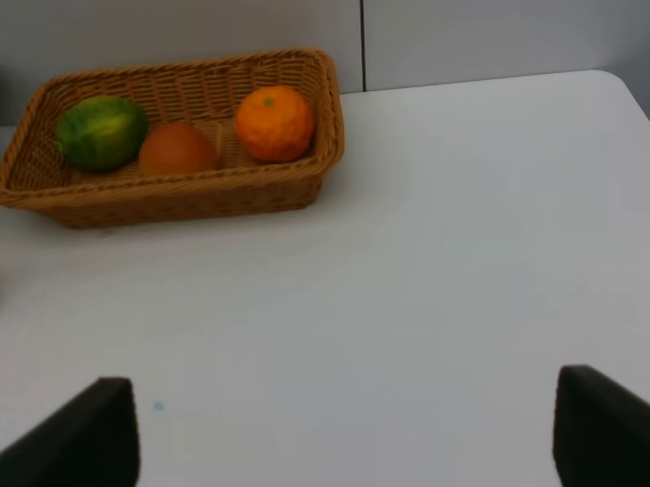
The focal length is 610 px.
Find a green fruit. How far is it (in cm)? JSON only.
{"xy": [103, 131], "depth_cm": 57.0}
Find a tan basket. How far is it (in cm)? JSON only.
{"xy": [201, 93], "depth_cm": 65.8}
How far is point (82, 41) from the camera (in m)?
0.64
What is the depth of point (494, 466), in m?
0.39
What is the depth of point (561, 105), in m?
0.66
